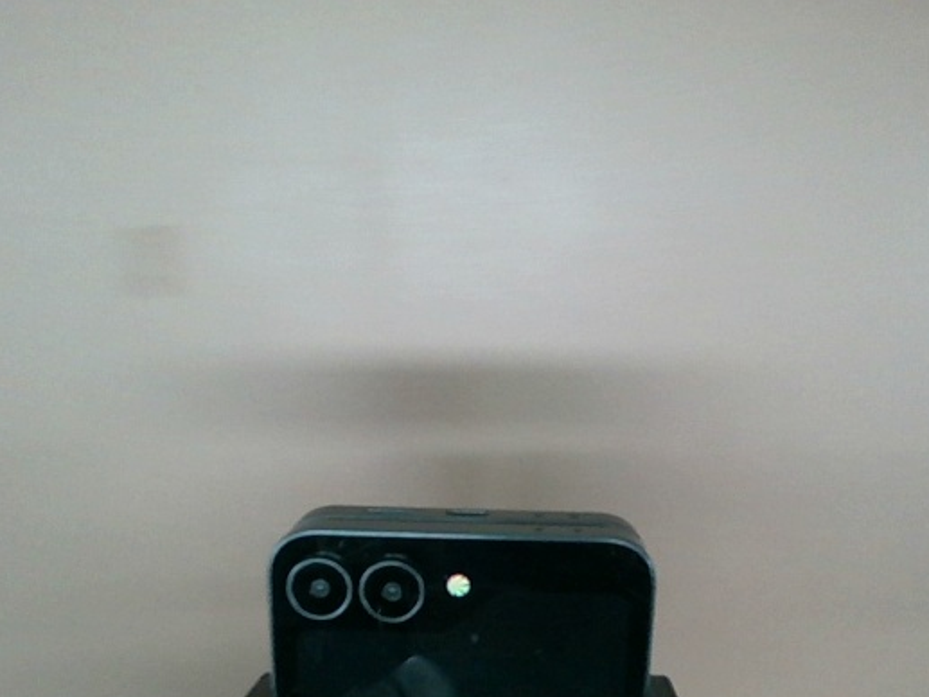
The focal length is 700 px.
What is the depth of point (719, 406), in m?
0.323
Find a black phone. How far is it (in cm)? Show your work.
Location: (460, 652)
Edge pixels: (274, 683), (645, 683)
Apparent span = 645 − 274 = 371 px
Physical span ≈ 7.2 cm
Distance = focal length × physical span / apparent span = 700 × 7.2 / 371 = 13.6 cm
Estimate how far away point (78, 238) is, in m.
0.288
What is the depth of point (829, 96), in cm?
29.5
